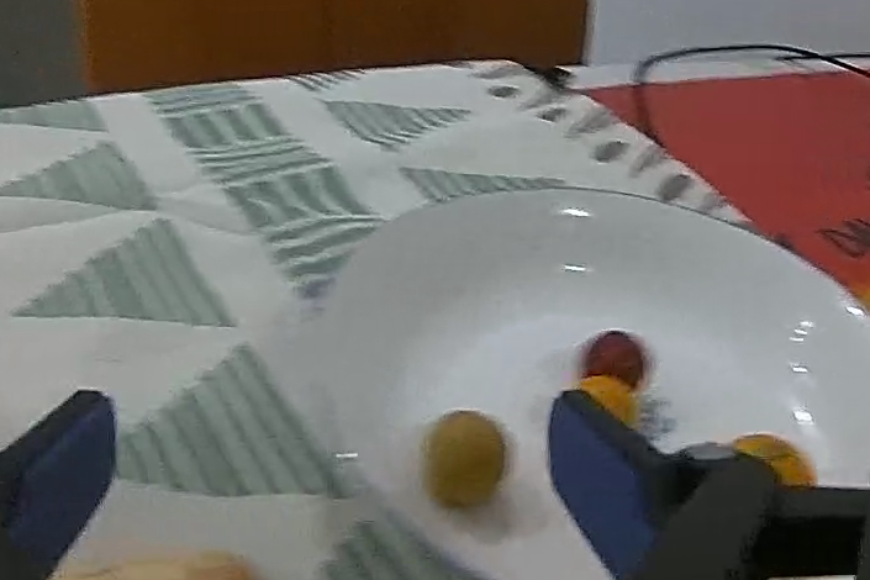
Q1. Jaw opening for the yellow fruit seen at (464, 442)?
Options: 2.4cm | 4.1cm
A1. 2.4cm

Q2. Camera distance of the yellow fruit seen at (464, 442)?
Options: 25.3cm | 14.0cm
A2. 25.3cm

Q3. I'm wondering how far the yellow fruit seen at (464, 442) is from the white plate seen at (470, 302).
Options: 17.4cm | 8.0cm
A3. 8.0cm

